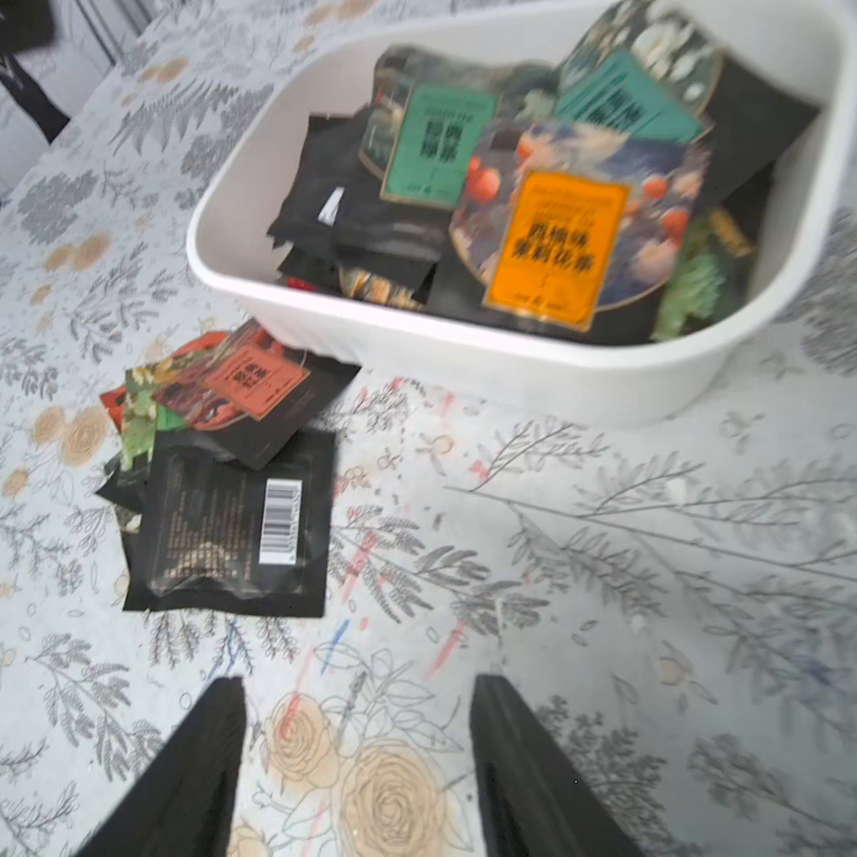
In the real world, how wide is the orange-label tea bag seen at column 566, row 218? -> Roughly 3.6 centimetres.
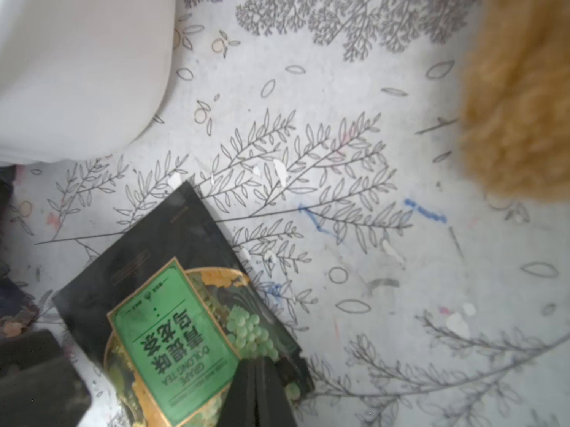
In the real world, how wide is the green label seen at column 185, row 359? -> Roughly 3.8 centimetres.
